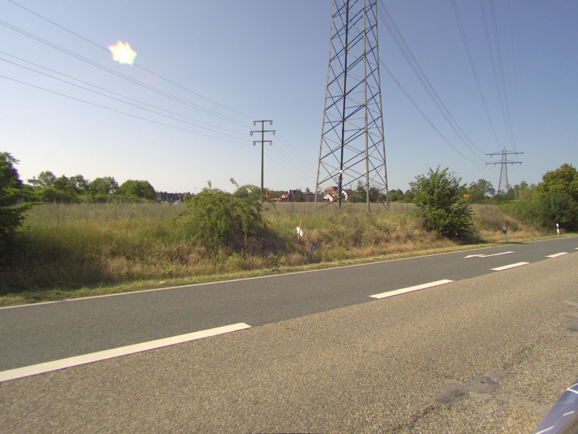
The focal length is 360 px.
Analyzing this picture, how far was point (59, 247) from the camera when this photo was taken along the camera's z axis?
31.7 ft

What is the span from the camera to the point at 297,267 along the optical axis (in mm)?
11260

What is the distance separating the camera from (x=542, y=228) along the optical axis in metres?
35.1

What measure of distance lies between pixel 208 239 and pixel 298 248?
3.68m

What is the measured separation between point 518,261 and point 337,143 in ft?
90.6

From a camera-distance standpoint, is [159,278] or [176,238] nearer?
[159,278]

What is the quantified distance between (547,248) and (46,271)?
846 inches

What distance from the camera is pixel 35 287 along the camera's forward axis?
8000mm

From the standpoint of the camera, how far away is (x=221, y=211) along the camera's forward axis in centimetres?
1280

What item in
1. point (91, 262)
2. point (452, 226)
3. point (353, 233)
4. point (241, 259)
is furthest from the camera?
point (452, 226)

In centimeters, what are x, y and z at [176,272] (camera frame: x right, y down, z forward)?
(-322, 152, 1034)

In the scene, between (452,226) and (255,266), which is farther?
(452,226)

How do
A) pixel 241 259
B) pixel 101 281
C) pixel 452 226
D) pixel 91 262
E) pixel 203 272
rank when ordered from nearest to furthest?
pixel 101 281, pixel 91 262, pixel 203 272, pixel 241 259, pixel 452 226

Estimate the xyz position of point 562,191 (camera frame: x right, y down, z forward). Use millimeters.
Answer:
(35593, -3190, 46514)

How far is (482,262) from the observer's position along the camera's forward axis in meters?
12.5

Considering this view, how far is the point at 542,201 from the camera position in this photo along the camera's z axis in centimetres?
4145

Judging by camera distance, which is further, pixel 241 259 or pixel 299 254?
pixel 299 254

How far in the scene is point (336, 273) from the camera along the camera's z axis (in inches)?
389

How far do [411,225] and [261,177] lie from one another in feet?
165

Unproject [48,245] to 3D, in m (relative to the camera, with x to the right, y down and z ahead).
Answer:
(-6.24, 0.69, 9.33)

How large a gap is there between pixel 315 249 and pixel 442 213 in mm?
11049

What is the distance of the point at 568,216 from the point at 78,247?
4585cm

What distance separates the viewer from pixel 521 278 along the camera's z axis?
9042 mm
